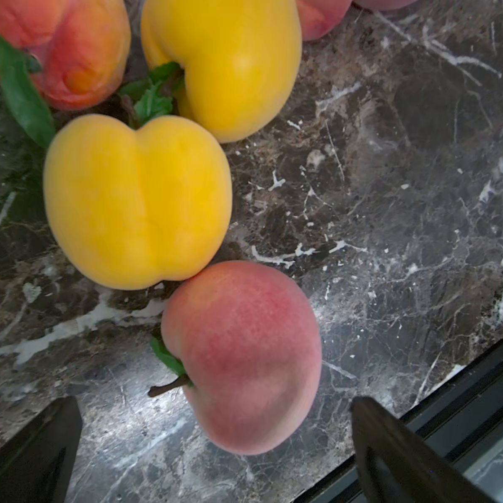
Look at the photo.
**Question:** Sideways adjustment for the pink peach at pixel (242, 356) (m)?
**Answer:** right: 0.011 m

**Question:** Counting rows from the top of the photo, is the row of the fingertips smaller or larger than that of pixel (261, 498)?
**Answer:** smaller

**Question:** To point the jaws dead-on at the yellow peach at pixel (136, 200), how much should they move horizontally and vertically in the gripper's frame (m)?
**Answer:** left: 0.029 m and up: 0.056 m

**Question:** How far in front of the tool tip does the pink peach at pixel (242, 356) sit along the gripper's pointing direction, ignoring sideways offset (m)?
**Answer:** 0.018 m

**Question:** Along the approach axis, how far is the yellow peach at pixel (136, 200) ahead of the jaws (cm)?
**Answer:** 3.9 cm

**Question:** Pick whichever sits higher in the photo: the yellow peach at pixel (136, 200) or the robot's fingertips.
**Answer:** the yellow peach at pixel (136, 200)

